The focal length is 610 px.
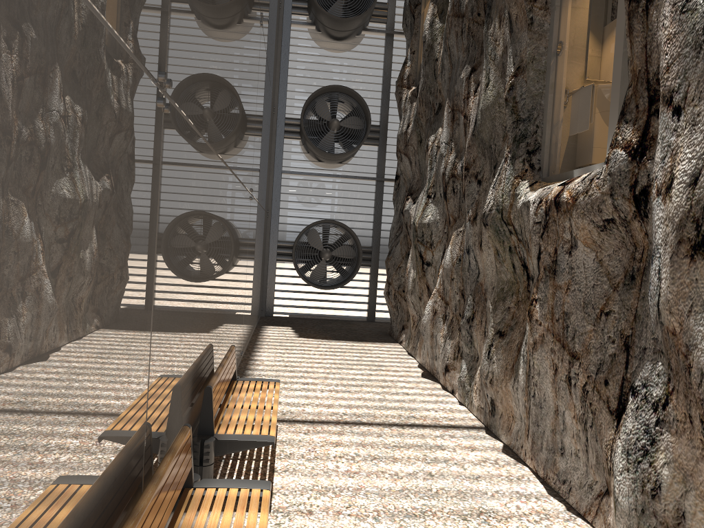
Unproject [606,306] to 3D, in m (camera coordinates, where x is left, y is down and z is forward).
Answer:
(-1.81, 0.31, 4.34)

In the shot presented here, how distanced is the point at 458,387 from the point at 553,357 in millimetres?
2804

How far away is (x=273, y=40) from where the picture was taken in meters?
12.4

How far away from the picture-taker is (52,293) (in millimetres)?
1672

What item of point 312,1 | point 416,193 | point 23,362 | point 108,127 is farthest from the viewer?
point 312,1

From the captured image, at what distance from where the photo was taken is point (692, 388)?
3124 mm

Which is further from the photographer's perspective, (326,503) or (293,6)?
(293,6)

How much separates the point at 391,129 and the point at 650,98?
11.7 metres

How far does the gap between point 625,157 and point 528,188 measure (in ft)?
5.32

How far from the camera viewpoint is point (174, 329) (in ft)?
11.5

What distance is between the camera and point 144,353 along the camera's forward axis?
2793 mm

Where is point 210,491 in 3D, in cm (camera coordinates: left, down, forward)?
(79, 127, 340)

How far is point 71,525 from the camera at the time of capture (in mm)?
1948

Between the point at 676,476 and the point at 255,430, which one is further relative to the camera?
the point at 255,430

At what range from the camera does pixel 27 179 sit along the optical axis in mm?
1474

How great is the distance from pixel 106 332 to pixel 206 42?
2501 mm

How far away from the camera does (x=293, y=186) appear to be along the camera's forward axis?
1502 cm

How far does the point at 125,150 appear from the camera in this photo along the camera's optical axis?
229 cm

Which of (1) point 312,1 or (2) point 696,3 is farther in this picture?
(1) point 312,1

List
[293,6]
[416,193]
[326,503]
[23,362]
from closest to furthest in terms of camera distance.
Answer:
[23,362] → [326,503] → [416,193] → [293,6]

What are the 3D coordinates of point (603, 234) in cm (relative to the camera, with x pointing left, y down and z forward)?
(-181, -21, 440)

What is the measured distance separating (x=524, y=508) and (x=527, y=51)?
416 centimetres

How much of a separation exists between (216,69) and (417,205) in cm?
655
